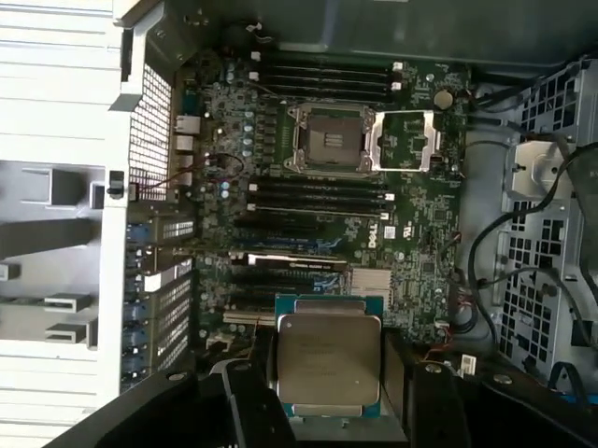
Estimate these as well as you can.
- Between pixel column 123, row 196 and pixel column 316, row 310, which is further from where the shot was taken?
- pixel column 123, row 196
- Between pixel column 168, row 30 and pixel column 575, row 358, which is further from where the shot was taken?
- pixel column 575, row 358
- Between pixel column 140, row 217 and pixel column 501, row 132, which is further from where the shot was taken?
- pixel column 501, row 132
